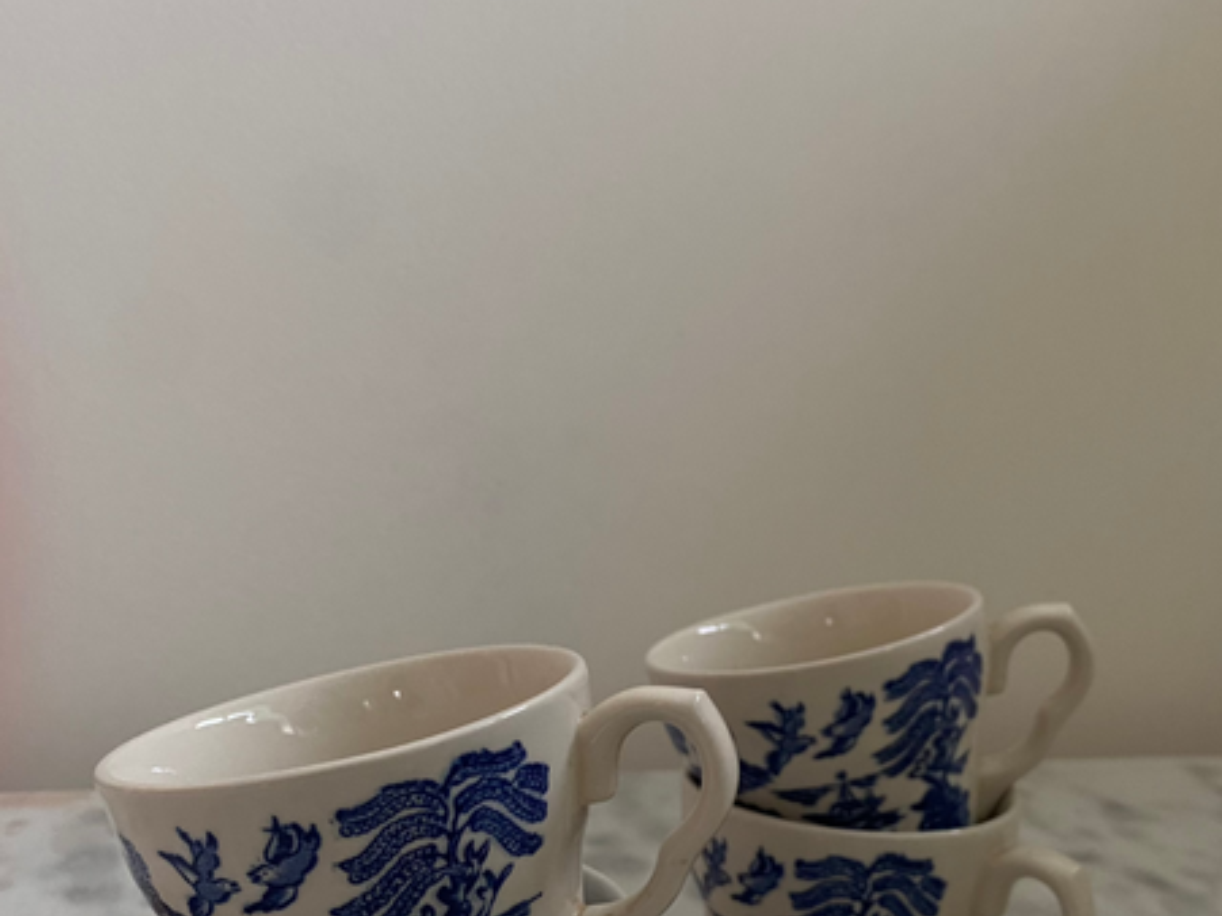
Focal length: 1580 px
Q1. Give the depth of the ceramic cup @ (405, 830) relative to the camera.
A1. 0.262 metres.

